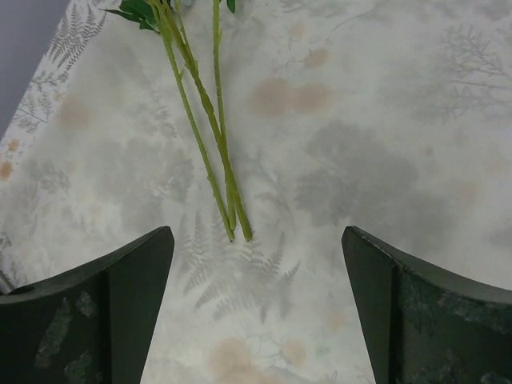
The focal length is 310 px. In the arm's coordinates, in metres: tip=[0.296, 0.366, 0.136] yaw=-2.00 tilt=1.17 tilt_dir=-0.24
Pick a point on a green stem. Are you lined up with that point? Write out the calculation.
Green stem: at (166, 36)
Going straight down, the gripper lands at: (317, 252)
Offset right in the picture ≈ -0.145 m
Offset up in the picture ≈ 0.235 m
Picture right, in the arm's axes = (cos(yaw), sin(yaw)) = (cos(-2.00), sin(-2.00)) = (-0.416, -0.909)
Picture up, in the arm's axes = (-sin(yaw), cos(yaw)) = (0.909, -0.416)
Move = offset right · picture right + offset up · picture up = -0.145 · (-0.416, -0.909) + 0.235 · (0.909, -0.416) = (0.274, 0.034) m
New position = tip + move = (0.296, 0.366) + (0.274, 0.034) = (0.570, 0.400) m
Distance to move = √(0.274² + 0.034²) = 0.276 m
Lined up (within 0.02 m)? 0.276 ≥ 0.02, so no
